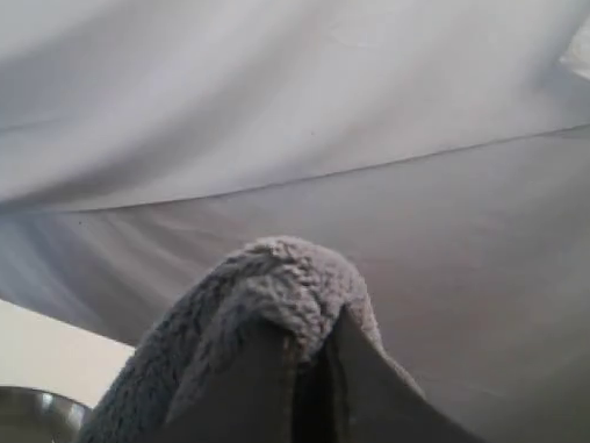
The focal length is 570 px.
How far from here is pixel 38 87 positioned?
1.017m

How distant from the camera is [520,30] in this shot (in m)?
0.780

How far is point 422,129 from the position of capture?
88.0 cm

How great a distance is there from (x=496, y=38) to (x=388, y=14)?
6.04 inches

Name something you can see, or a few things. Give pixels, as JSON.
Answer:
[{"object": "towel", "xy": [268, 285]}]

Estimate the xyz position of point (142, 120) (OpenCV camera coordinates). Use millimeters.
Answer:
(-262, -173, 984)

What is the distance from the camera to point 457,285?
983 millimetres

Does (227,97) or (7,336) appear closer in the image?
(7,336)

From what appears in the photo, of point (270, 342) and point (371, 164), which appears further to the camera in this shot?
point (371, 164)

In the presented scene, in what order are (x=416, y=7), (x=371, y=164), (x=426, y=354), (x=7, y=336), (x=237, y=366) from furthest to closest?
(x=426, y=354) > (x=371, y=164) > (x=416, y=7) > (x=7, y=336) > (x=237, y=366)

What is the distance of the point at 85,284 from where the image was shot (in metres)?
1.210

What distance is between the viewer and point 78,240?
3.834 feet

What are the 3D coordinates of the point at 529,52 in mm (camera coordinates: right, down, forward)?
(323, -233, 790)

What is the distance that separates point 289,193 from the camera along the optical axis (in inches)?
38.97

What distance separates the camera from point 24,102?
1037mm

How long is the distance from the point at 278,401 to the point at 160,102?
3.080 feet

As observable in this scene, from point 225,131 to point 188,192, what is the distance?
14.4 centimetres

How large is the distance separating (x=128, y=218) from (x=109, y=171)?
0.104 m
